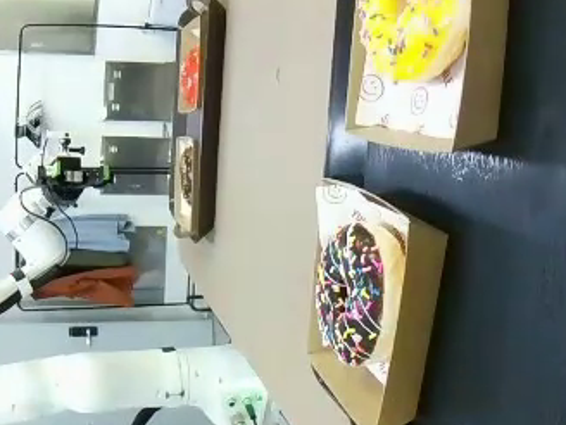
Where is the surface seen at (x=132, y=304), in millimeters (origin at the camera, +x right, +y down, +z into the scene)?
(-1041, 626, 4193)

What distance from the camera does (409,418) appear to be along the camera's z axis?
37.4 cm

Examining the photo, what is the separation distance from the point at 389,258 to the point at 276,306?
0.32 metres

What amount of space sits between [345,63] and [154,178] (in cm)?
397.4

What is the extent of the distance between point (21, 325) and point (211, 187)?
3.54 m

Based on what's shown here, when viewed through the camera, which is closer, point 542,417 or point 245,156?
point 542,417

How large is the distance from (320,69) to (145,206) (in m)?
3.81

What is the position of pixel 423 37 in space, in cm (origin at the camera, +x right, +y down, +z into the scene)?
(7.4, -9.4, 32.0)

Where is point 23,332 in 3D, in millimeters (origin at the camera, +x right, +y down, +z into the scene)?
(-1774, 792, 3966)

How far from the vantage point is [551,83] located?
0.28m

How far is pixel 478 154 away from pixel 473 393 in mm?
131

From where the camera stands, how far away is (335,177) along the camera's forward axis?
47.9 centimetres

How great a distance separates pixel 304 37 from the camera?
591 millimetres

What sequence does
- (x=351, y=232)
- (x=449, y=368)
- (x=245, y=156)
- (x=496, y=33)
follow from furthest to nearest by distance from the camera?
(x=245, y=156)
(x=351, y=232)
(x=449, y=368)
(x=496, y=33)

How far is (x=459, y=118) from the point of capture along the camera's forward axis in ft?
0.99

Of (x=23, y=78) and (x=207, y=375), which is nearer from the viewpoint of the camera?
(x=207, y=375)

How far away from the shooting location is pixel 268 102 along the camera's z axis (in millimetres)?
699

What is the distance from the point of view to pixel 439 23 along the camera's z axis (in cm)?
30.9

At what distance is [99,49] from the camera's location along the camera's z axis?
4.24 metres

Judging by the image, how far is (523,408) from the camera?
28.5 cm

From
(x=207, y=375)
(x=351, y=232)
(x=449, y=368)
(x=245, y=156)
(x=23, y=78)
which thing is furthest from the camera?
(x=23, y=78)

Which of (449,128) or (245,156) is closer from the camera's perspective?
(449,128)

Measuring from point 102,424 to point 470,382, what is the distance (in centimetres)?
447.7
